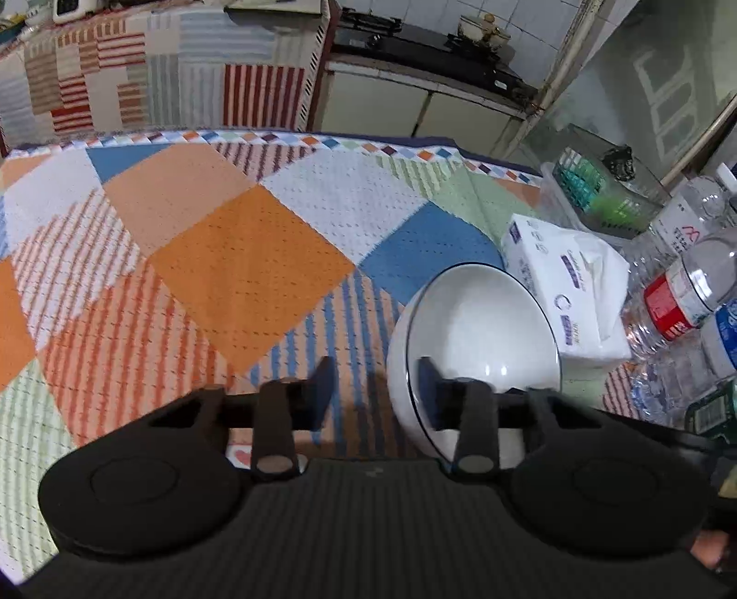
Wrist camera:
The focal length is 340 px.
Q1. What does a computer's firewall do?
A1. Blocks unwanted network traffic

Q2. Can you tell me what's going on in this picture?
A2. A black gripper is held over a table with a colorful patchwork cover, with a white dish, a pack of tissues and some plastic bottles on it and a kitchen counter behind.

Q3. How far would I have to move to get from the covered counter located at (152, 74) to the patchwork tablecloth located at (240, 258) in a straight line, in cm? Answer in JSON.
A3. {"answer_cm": 100}

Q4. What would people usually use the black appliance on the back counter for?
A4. Cooking food

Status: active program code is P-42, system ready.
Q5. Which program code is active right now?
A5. The active program code is P-42.

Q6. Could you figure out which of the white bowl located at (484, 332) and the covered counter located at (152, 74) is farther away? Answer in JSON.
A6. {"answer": "covered counter"}

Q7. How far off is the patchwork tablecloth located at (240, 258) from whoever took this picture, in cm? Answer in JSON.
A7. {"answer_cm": 24}

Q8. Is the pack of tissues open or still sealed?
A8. It is open, with a tissue sticking out.

